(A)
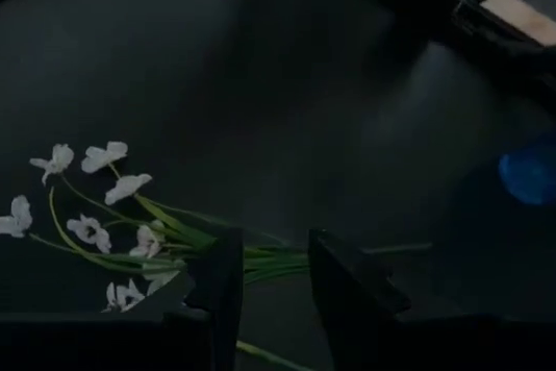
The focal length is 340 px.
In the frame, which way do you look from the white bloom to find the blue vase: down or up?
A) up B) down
A) up

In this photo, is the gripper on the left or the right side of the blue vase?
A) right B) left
B) left

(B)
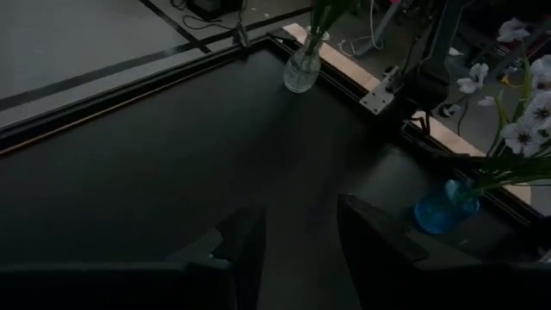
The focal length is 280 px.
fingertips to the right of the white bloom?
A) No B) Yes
A) No

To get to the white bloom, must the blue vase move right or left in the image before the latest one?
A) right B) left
B) left

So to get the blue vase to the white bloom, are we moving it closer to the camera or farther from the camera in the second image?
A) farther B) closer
B) closer

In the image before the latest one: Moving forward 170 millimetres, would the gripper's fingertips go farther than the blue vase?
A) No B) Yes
A) No

